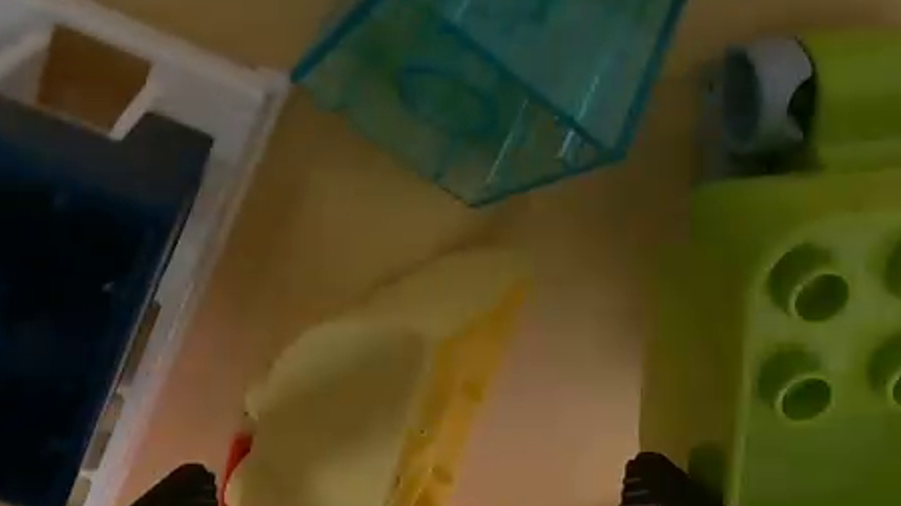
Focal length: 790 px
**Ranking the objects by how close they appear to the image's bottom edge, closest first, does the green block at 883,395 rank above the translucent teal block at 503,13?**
Yes.

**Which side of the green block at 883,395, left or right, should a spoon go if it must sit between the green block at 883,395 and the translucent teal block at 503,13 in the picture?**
Left.

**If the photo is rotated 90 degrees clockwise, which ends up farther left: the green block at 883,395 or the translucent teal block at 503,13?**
The green block.

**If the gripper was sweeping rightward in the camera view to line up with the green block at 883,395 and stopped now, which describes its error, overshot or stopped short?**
Stopped short.

